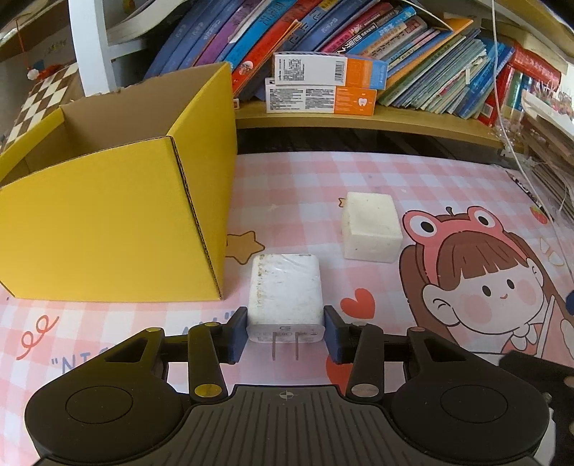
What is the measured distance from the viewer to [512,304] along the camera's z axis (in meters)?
0.166

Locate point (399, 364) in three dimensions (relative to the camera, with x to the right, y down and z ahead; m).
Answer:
(0.066, 0.070, 0.139)

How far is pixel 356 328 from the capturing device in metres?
0.104

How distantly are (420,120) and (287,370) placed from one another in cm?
37.3

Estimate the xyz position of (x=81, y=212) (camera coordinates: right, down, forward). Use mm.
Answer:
(-104, -18, 104)

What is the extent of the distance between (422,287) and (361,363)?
5.31 inches

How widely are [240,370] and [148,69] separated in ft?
1.346

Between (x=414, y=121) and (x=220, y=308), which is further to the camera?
(x=414, y=121)

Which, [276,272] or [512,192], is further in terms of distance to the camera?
[512,192]

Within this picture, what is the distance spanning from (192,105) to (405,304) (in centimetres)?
18.2

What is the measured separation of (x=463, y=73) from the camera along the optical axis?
11.99 inches

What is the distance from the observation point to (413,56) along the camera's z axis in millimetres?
290

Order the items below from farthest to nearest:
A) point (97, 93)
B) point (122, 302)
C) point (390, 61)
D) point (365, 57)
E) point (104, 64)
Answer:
point (390, 61) → point (365, 57) → point (97, 93) → point (104, 64) → point (122, 302)

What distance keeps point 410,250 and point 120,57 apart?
40.9 cm

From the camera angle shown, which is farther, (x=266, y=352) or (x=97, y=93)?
(x=97, y=93)

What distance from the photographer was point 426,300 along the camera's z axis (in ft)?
0.574

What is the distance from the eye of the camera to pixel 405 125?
315 mm

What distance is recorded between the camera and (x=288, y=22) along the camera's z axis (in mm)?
261

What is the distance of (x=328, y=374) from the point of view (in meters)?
0.142

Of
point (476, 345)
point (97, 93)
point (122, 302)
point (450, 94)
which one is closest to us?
point (476, 345)

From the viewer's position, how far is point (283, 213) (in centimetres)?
23.7

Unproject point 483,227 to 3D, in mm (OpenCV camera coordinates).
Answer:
(209, -21, 230)

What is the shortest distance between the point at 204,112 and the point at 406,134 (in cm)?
52.1
